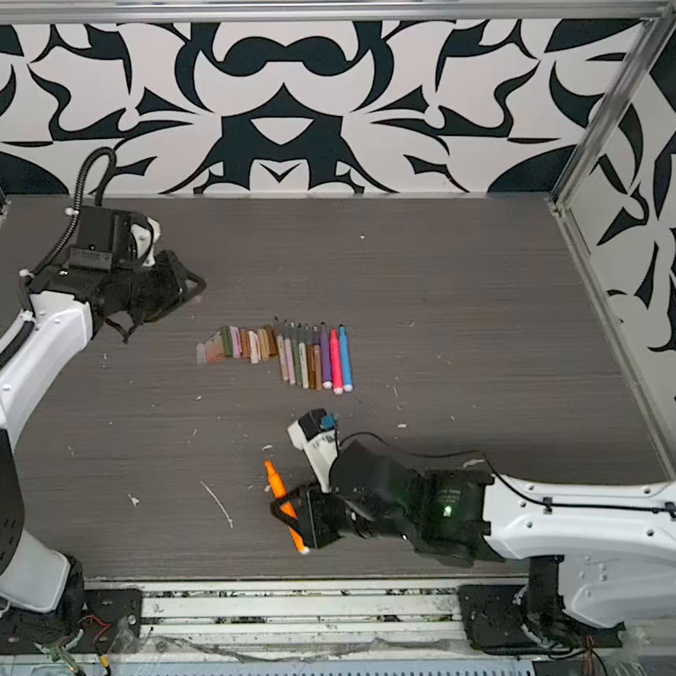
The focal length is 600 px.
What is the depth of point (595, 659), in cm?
71.7
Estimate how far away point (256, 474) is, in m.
0.875
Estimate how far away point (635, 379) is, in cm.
102.5
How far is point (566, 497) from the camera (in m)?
0.524
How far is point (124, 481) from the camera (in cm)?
87.1
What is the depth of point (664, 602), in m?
0.538
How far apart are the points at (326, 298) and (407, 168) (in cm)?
34.8
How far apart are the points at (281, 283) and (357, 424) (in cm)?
28.5
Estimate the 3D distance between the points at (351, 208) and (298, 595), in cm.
74.3
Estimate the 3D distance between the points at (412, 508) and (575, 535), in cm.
14.6
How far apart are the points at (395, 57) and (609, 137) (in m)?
0.448
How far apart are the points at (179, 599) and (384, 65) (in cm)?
89.8
